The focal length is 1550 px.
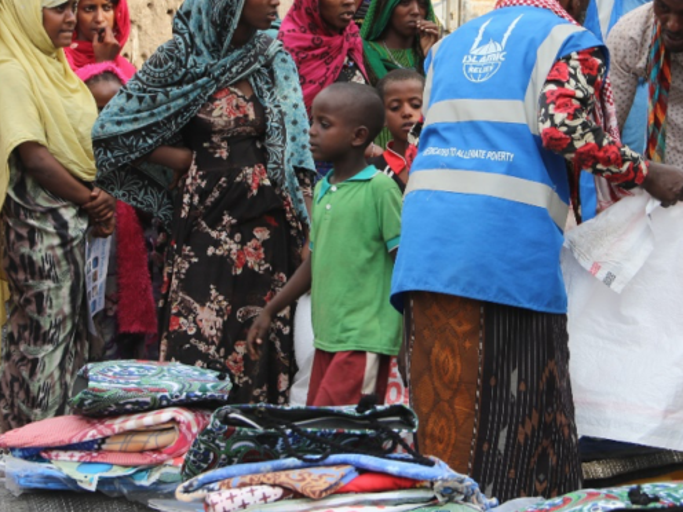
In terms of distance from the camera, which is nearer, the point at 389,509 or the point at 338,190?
the point at 389,509

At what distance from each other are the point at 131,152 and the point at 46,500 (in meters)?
1.75

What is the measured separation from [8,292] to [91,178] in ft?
1.77

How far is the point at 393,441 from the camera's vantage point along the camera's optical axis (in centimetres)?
381

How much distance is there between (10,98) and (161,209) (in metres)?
0.74

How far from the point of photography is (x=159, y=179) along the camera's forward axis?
5772mm

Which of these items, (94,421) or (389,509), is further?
(94,421)

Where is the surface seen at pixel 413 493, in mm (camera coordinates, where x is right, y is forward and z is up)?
(169, 3630, -551)

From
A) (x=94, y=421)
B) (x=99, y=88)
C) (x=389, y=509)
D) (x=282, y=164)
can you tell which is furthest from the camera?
(x=99, y=88)

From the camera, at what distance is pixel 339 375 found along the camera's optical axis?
475 centimetres

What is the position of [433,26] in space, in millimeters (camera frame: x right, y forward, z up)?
(375, 6340, 942)

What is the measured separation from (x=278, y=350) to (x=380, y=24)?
1.62m

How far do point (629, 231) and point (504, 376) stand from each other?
2.03 feet

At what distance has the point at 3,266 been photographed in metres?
6.01

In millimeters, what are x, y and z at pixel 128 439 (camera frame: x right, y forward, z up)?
(-567, 4224, -490)

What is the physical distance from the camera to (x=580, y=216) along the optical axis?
15.7 feet

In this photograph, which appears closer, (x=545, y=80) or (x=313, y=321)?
(x=545, y=80)

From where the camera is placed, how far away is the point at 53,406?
597 cm

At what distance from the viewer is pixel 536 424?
4.22 meters

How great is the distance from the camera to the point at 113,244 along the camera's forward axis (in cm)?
648

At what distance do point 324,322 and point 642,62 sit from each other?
134 cm

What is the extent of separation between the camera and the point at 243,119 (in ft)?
18.0

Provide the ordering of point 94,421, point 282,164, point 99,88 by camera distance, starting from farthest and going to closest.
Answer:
point 99,88, point 282,164, point 94,421
